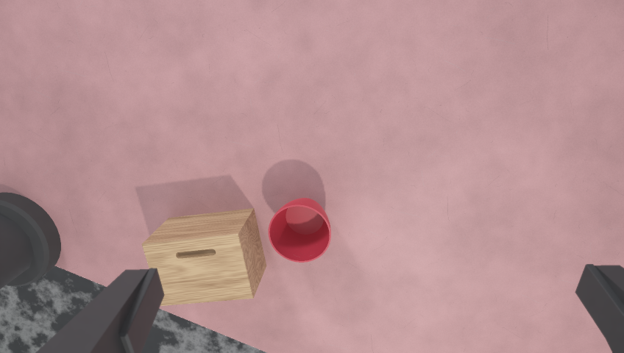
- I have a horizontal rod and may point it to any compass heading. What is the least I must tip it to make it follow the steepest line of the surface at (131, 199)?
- 0°
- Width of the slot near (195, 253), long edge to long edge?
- 0.6 cm
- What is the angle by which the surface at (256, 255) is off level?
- 90°
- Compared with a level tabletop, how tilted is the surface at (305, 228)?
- 0°
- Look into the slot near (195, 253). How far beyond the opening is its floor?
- 0.5 cm
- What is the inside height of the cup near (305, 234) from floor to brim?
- 3.4 cm
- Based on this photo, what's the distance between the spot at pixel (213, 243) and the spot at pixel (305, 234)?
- 8.1 cm
